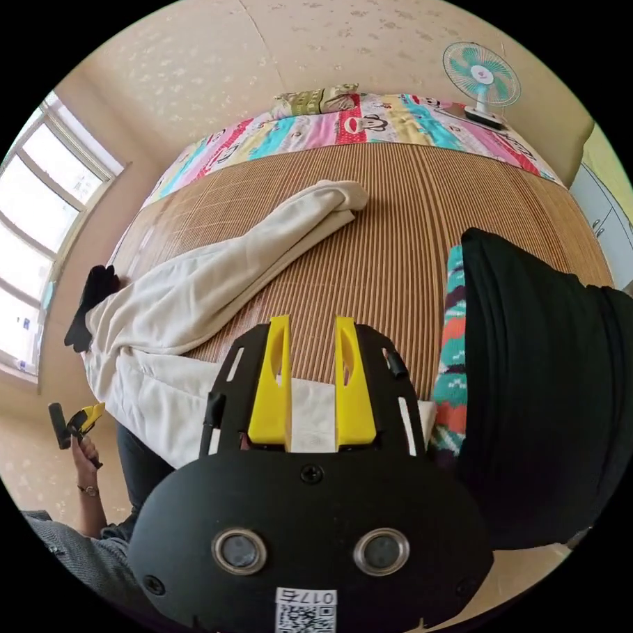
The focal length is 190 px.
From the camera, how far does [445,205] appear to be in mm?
339

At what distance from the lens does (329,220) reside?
1.165ft

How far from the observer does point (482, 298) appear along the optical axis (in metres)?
0.181

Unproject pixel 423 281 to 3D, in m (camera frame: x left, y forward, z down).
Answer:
(-0.181, 0.302, -0.059)

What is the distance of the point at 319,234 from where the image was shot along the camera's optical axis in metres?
0.359

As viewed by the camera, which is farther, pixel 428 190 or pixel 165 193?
pixel 165 193

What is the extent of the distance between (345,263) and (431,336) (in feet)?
0.628

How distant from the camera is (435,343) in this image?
0.871ft

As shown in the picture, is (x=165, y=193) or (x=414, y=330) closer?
(x=414, y=330)

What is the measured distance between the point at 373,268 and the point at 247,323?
0.819 feet

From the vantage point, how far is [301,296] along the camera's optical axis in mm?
344

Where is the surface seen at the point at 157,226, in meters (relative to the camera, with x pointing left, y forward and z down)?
(0.696, 0.636, -0.404)

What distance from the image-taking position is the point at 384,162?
426 mm

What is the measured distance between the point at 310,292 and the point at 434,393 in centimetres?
24.8

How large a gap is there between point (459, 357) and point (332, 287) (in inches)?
8.82

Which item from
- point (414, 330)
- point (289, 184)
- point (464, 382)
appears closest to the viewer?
point (464, 382)

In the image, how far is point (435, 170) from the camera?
379mm

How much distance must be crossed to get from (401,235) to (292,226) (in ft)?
0.684

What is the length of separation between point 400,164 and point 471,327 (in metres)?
0.490

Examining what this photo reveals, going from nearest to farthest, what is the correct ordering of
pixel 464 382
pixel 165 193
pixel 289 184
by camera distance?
pixel 464 382 < pixel 289 184 < pixel 165 193

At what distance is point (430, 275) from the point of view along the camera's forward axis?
0.986 feet

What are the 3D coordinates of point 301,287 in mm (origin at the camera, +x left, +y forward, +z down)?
(27, 348, -51)

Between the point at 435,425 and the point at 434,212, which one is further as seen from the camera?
the point at 434,212
